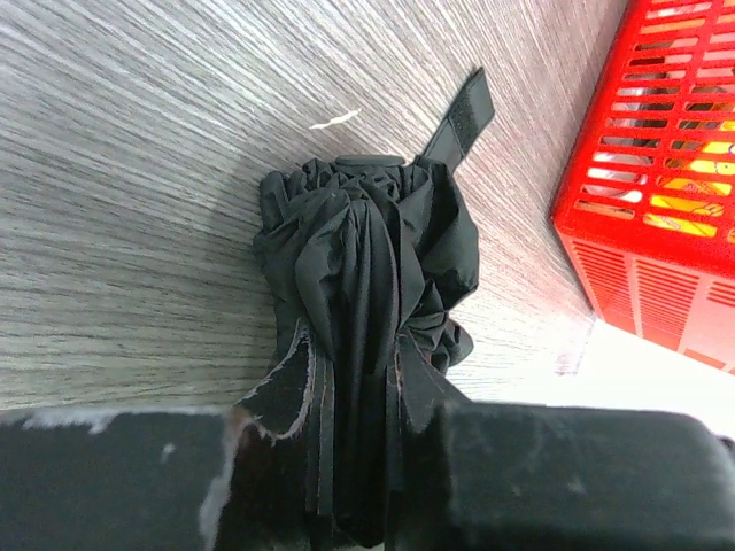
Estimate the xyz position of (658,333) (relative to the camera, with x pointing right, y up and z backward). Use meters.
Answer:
(0.348, -0.067, -0.537)

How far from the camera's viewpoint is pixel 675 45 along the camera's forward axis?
34.5 centimetres

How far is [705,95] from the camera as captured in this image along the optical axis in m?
0.319

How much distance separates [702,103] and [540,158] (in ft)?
0.422

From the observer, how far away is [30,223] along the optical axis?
0.313 feet

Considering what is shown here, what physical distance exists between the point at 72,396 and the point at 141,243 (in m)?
0.042

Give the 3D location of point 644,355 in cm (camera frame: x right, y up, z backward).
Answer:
(42.6, -12.0, -68.9)

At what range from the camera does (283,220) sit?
137 millimetres

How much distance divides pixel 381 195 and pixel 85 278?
0.260 feet

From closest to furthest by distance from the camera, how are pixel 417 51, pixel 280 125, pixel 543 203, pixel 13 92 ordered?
1. pixel 13 92
2. pixel 280 125
3. pixel 417 51
4. pixel 543 203

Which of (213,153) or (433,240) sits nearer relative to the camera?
(213,153)

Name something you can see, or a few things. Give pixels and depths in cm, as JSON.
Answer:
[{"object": "bunched canopy", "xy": [368, 253], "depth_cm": 11.7}, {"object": "closing strap", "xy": [462, 106], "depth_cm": 21.5}]

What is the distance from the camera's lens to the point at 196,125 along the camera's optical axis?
118 millimetres

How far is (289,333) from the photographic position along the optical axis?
0.432 ft

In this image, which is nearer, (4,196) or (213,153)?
(4,196)

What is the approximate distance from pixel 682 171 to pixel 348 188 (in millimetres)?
292

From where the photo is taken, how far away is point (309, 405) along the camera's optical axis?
0.288 ft

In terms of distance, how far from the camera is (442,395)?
8.7 centimetres
